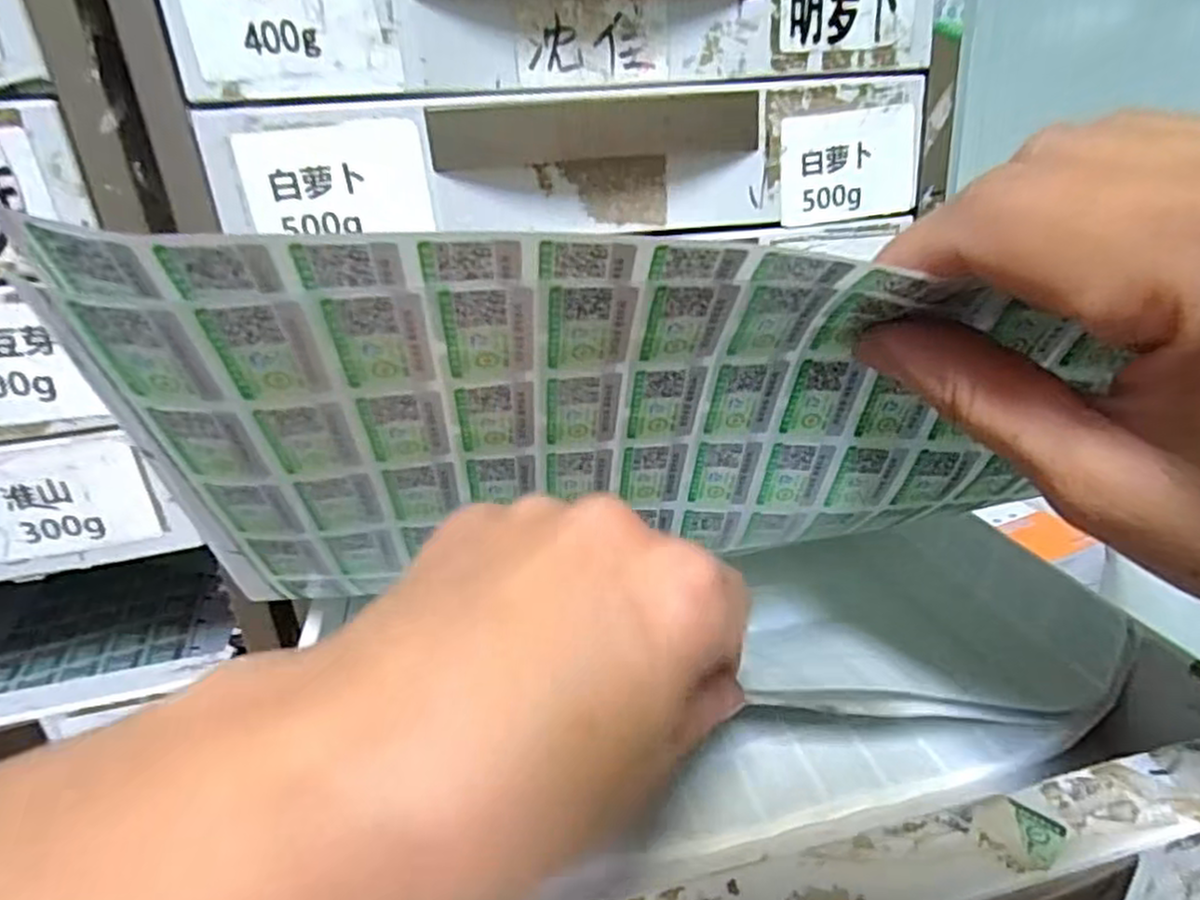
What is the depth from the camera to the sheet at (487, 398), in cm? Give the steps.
Edge pixels: (20, 292), (1123, 356)
Real size across the view ≈ 27.3 cm
Size in pixels = sqrt((1123 - 20)^2 + (356 - 292)^2) = 1105 px
Focal length ≈ 710 px
Depth = focal length * real size / size in pixels = 710 * 27.3 / 1105 = 17.5 cm
